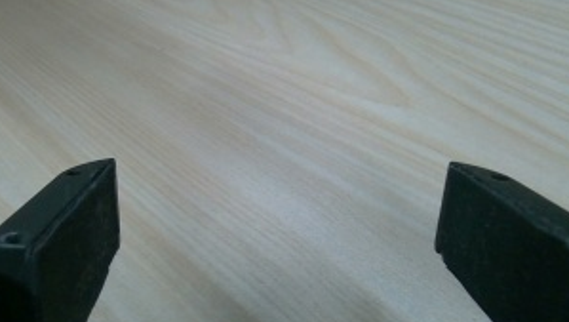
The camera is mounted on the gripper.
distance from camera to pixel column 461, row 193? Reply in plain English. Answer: Pixel column 461, row 193 appears at a camera distance of 8.8 centimeters.
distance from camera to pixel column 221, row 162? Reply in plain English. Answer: Pixel column 221, row 162 appears at a camera distance of 15.7 centimeters.
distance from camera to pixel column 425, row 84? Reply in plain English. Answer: Pixel column 425, row 84 appears at a camera distance of 18.1 centimeters.
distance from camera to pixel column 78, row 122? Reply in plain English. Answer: Pixel column 78, row 122 appears at a camera distance of 16.5 centimeters.
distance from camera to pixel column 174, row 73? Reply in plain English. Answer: Pixel column 174, row 73 appears at a camera distance of 18.1 centimeters.
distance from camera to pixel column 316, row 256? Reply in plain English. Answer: Pixel column 316, row 256 appears at a camera distance of 13.9 centimeters.
